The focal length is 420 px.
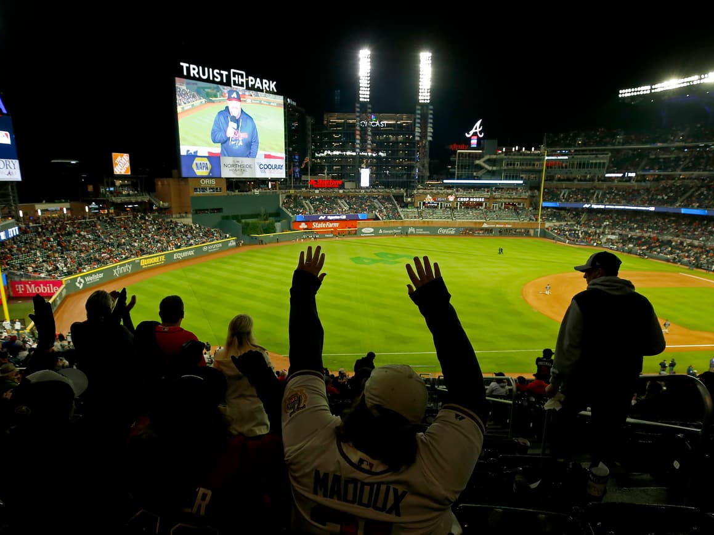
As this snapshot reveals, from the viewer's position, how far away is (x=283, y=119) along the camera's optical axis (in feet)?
168

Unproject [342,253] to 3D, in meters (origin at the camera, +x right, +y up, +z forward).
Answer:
(-1.58, 1.53, 44.47)

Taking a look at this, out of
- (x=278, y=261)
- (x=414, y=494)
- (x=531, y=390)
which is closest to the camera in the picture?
(x=414, y=494)

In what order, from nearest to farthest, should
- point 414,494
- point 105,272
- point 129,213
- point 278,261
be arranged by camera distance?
point 414,494
point 105,272
point 278,261
point 129,213

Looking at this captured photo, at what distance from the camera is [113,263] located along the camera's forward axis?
103 ft

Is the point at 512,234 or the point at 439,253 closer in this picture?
the point at 439,253

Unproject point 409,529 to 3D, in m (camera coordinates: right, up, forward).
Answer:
(0.20, -1.01, 1.61)

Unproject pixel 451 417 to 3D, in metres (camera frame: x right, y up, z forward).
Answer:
(0.40, -0.63, 1.77)

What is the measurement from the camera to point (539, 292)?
99.2 feet

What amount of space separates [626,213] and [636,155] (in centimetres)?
1256

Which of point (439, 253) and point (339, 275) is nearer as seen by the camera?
point (339, 275)

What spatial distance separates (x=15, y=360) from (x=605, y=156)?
80.8 metres

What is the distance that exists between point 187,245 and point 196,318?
2029 centimetres

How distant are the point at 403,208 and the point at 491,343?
55.7 metres

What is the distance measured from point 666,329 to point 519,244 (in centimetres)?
3223

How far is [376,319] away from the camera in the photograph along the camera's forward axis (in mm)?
23834

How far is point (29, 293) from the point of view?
25.2 m

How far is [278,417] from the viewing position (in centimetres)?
225

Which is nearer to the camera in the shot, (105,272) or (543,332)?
(543,332)

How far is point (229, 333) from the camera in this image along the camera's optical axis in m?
3.70

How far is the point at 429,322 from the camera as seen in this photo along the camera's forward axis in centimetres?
203

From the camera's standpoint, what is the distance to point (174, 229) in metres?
43.8

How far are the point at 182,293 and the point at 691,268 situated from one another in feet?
145
